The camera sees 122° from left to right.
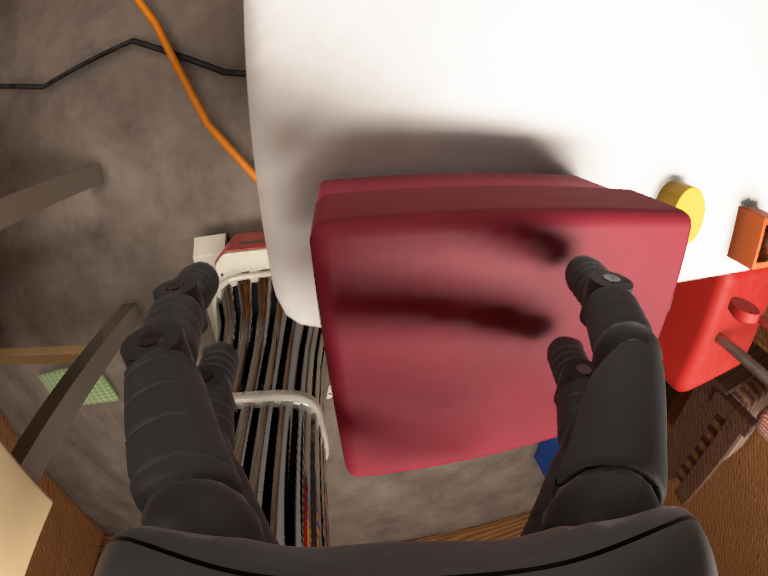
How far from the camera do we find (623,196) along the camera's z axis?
6.45 inches

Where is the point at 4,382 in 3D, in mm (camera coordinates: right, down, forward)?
(-2134, 531, 1157)

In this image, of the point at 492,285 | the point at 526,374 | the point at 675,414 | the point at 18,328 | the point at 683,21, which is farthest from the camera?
the point at 675,414

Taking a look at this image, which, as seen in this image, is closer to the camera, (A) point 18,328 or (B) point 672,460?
(A) point 18,328

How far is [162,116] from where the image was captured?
0.862 m

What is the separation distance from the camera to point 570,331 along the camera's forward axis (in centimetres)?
15.8

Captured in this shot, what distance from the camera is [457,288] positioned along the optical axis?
13.8cm

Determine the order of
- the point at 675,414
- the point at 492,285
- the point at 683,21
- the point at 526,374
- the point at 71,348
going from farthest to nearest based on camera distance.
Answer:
the point at 675,414, the point at 71,348, the point at 683,21, the point at 526,374, the point at 492,285

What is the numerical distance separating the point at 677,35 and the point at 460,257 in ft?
1.105

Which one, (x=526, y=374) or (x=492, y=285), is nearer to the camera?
(x=492, y=285)

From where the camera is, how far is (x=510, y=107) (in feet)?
0.720

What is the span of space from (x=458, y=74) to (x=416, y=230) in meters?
0.150

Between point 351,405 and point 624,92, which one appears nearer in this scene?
point 351,405

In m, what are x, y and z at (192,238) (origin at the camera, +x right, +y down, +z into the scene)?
(-0.622, -0.161, 1.050)

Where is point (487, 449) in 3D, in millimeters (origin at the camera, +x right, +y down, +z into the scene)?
(60, 94, 190)

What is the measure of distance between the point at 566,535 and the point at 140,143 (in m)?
1.252

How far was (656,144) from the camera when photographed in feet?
0.796

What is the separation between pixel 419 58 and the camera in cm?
19.8

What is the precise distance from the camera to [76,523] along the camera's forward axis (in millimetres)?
1600

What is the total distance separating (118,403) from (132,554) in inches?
72.25

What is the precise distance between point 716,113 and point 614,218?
30.9 cm

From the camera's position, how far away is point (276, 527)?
15.39 inches
